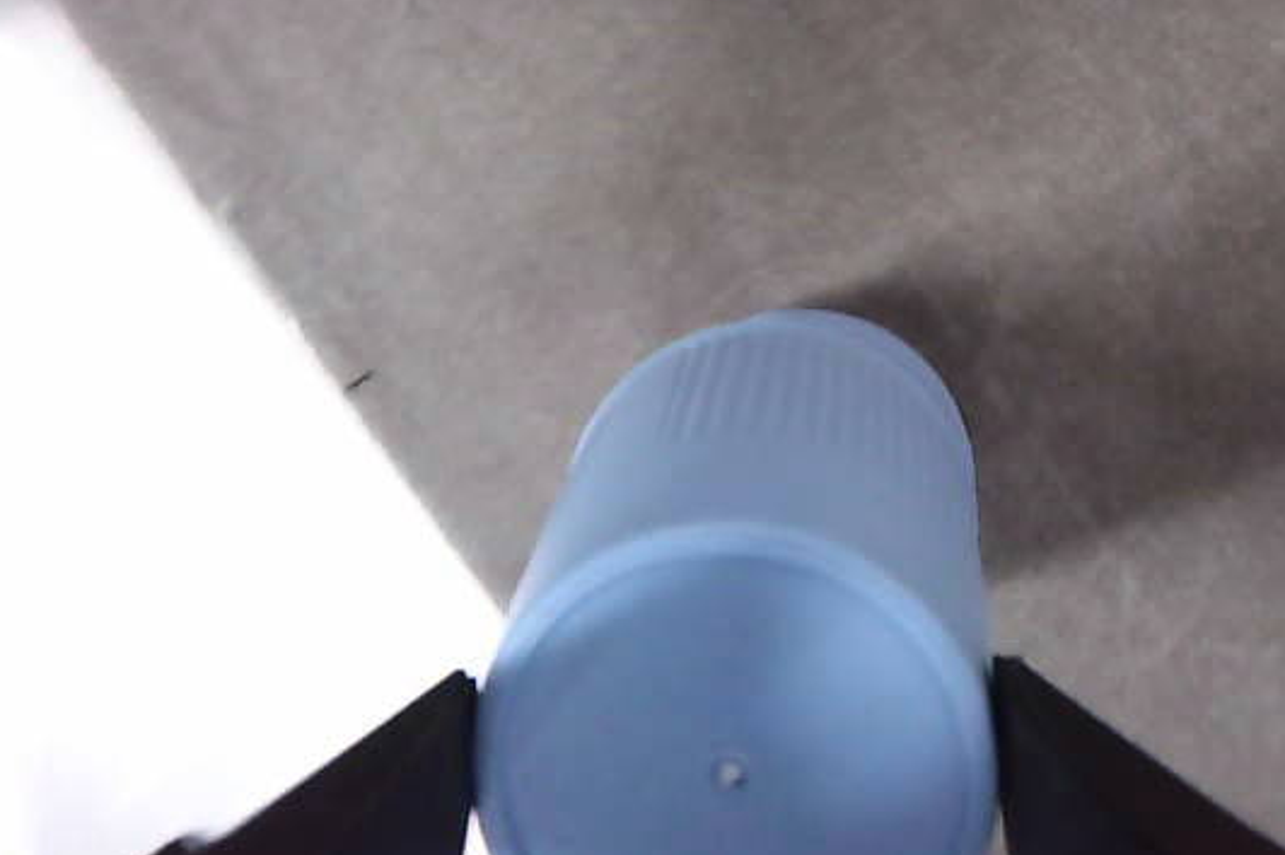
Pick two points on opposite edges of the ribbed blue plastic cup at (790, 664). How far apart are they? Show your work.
Actual span ~ 5.5 cm
Endpoints: (496, 664), (986, 664)
Span in the image = 986 - 496 = 490 px
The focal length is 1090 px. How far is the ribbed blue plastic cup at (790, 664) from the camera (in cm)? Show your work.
Depth = focal length * actual span / span in the image = 1090 * 5.5 / 490 = 12.2 cm
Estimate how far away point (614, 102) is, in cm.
27.3
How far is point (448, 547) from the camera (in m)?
0.301
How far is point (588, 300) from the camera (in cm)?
28.3
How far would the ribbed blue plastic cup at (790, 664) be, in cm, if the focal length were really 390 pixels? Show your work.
Depth = focal length * actual span / span in the image = 390 * 5.5 / 490 = 4.4 cm
